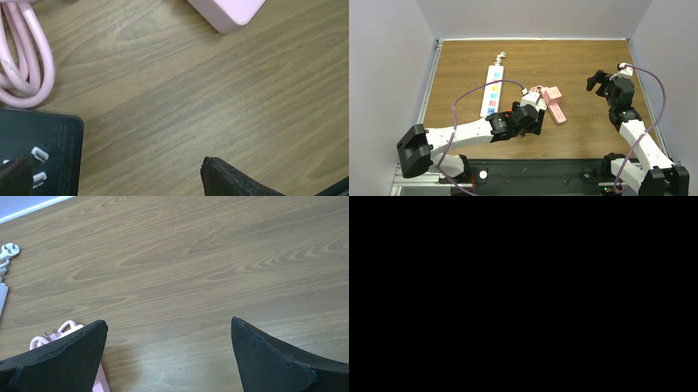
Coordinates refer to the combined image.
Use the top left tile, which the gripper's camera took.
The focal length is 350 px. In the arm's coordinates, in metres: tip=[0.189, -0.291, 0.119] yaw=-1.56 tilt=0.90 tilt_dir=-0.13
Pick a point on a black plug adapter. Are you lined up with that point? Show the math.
Black plug adapter: at (58, 135)
Going straight down, the gripper lands at: (97, 147)
Gap right in the picture ~ -0.026 m
Gap up in the picture ~ 0.011 m
Picture right, in the arm's axes = (cos(yaw), sin(yaw)) = (cos(-1.56), sin(-1.56)) = (0.011, -1.000)
Picture up, in the arm's axes = (-sin(yaw), cos(yaw)) = (1.000, 0.011)
Move = gap right * picture right + gap up * picture up = -0.026 * (0.011, -1.000) + 0.011 * (1.000, 0.011) = (0.011, 0.026) m
Target = tip + move = (0.189, -0.291) + (0.011, 0.026) = (0.200, -0.265) m
Length of the move = sqrt(0.011**2 + 0.026**2) = 0.028 m
Lined up (within 0.02 m)? 0.028 >= 0.02, so no
